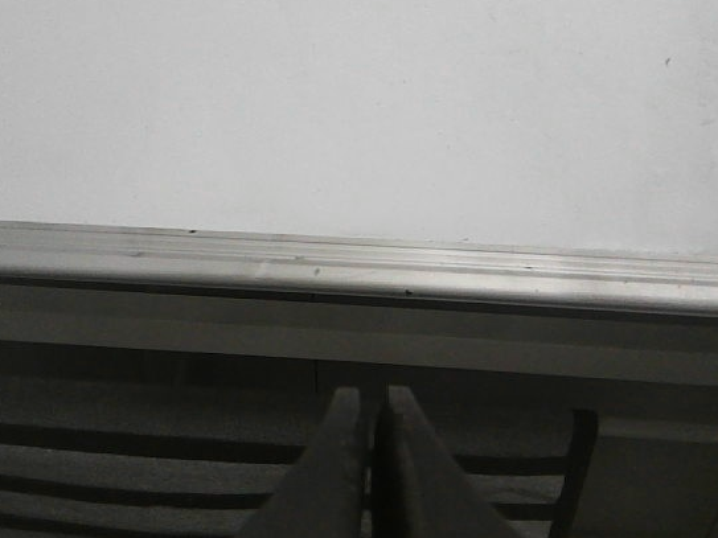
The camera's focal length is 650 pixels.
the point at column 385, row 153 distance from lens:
24 cm.
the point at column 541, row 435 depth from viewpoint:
33 cm.
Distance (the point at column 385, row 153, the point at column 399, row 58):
4 cm.
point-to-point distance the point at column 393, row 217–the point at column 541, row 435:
15 cm.
